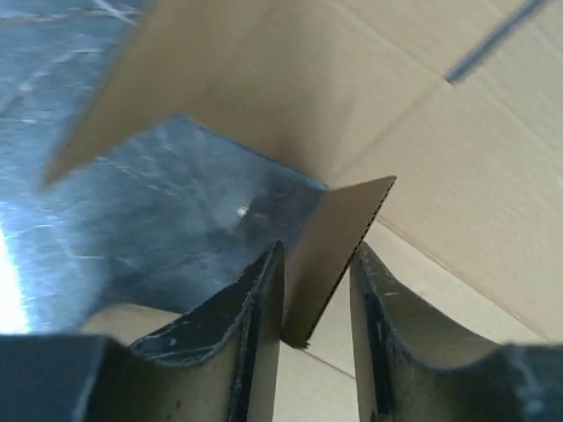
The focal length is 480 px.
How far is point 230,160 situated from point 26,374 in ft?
0.460

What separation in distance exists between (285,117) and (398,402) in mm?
133

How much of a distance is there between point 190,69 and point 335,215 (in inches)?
2.81

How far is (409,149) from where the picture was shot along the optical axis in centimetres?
19.8

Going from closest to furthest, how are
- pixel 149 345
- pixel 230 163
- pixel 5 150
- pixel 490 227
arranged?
pixel 149 345 < pixel 5 150 < pixel 230 163 < pixel 490 227

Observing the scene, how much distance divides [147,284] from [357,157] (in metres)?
0.092

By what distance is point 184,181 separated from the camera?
16.6 centimetres

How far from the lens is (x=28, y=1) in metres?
0.149

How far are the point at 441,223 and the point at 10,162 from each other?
16.3 centimetres

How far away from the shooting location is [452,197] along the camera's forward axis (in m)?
0.206

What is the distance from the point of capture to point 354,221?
0.474 ft

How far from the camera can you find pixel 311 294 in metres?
0.140

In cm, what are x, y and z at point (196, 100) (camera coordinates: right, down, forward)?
(-2.9, -3.8, 16.7)

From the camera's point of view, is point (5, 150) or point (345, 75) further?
point (345, 75)

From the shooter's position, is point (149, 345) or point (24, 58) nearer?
point (149, 345)

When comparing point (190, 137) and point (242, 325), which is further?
point (190, 137)

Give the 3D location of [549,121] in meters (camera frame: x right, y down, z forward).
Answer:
(0.135, -0.045, 0.226)

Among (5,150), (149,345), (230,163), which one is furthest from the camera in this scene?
(230,163)

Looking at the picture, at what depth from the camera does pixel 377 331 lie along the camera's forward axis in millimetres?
85

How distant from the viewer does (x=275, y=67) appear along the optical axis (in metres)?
0.176

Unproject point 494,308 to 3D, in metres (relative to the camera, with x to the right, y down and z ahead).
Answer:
(0.100, 0.046, 0.215)

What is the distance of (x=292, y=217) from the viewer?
18.0 centimetres

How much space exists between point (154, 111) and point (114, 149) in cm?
1.8
